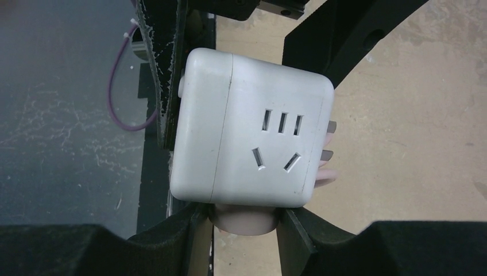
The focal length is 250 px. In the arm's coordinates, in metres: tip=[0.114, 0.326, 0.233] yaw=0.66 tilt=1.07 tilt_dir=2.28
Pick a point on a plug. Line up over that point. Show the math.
Plug: pixel (258, 103)
Where the gripper would land: (244, 185)
Error right in the image ~ 0.011 m
Error up in the image ~ 0.024 m
Image right, in the arm's axes = (cos(yaw), sin(yaw)) = (cos(0.66), sin(0.66)) = (0.790, 0.613)
Image up, in the arm's axes = (-sin(yaw), cos(yaw)) = (-0.613, 0.790)
Move = error right * image right + error up * image up = 0.011 * (0.790, 0.613) + 0.024 * (-0.613, 0.790) = (-0.006, 0.026) m
Target = tip + move = (0.114, 0.326) + (-0.006, 0.026) = (0.108, 0.352) m
Distance to move = sqrt((-0.006)**2 + 0.026**2) = 0.027 m
Lined up before moving (within 0.02 m)? 0.027 >= 0.02, so no
